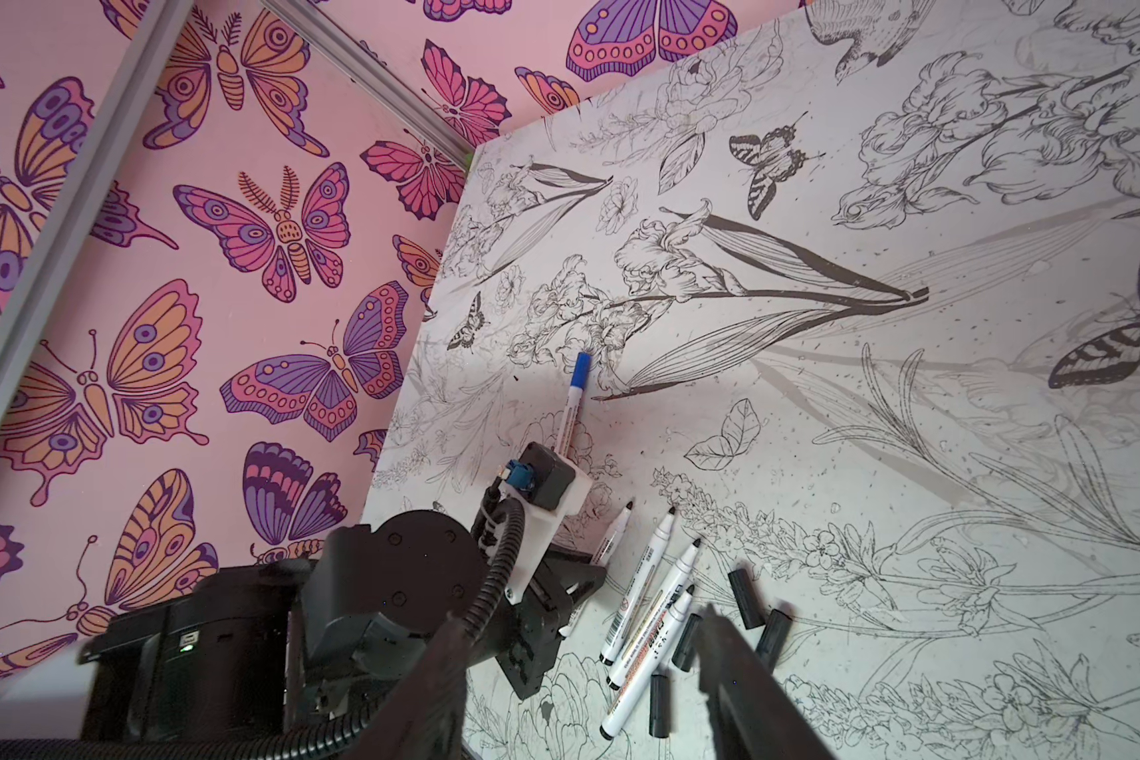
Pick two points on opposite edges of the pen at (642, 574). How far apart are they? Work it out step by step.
Actual size ≈ 12.6 cm
Edge pixels: (604, 663), (673, 507)
Size in pixels = √((673 − 604)² + (663 − 507)²) = 171 px
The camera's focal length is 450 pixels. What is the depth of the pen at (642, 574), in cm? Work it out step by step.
Distance from the camera = focal length × actual size ÷ size in pixels = 450 × 12.6 ÷ 171 = 33.2 cm
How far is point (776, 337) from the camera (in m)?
0.347
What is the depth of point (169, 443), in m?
0.571
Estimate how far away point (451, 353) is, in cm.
64.0
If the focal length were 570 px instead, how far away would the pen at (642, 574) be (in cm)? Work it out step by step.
Distance from the camera = focal length × actual size ÷ size in pixels = 570 × 12.6 ÷ 171 = 42.0 cm
